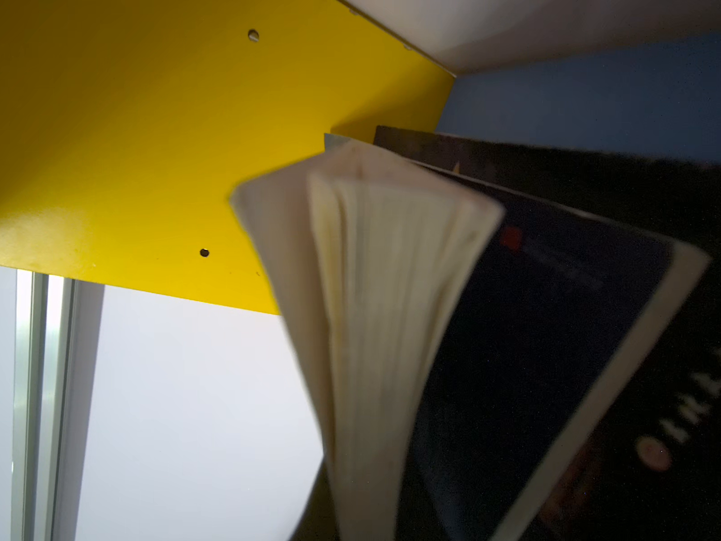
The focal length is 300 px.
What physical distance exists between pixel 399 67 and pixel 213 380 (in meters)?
0.36

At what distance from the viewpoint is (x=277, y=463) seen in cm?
46.1

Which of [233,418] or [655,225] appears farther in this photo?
[233,418]

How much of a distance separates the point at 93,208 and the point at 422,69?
0.688 feet

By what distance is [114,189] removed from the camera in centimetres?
17.4

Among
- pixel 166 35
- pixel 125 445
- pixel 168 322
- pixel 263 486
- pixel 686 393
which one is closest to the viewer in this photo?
pixel 686 393

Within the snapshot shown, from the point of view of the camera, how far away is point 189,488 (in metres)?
0.43

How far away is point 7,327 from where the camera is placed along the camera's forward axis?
283mm

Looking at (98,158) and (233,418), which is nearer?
(98,158)

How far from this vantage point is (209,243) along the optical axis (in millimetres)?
202

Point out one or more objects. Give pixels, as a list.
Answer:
- top navy book (542, 334)

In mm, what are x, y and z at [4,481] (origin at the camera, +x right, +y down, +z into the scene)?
(-387, 214, 344)

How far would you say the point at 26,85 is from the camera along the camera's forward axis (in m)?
0.15

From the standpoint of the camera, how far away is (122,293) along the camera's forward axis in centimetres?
29.9

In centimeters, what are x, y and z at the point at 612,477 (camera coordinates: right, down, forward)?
(5.3, 4.0, 6.3)

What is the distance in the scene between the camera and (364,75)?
0.18 meters

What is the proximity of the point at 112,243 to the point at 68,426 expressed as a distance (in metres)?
0.27

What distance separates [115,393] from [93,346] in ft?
0.20
